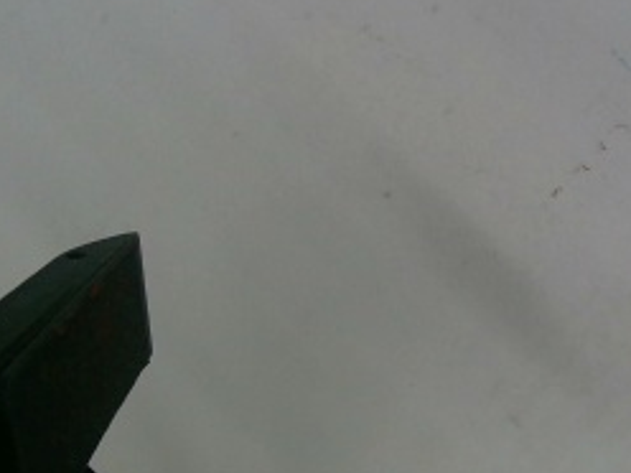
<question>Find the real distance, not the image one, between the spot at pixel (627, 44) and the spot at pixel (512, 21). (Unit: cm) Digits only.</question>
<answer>3.7</answer>
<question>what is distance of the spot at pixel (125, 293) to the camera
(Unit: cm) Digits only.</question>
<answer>9.3</answer>
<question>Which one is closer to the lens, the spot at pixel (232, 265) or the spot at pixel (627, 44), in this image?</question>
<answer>spot at pixel (627, 44)</answer>
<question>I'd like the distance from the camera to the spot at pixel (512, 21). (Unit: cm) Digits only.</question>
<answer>17.8</answer>
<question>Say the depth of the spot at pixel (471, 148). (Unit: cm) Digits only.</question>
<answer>18.5</answer>
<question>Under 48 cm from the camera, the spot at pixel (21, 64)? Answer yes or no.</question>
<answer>Yes.</answer>
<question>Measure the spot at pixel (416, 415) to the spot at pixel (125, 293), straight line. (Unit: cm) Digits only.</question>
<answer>13.8</answer>
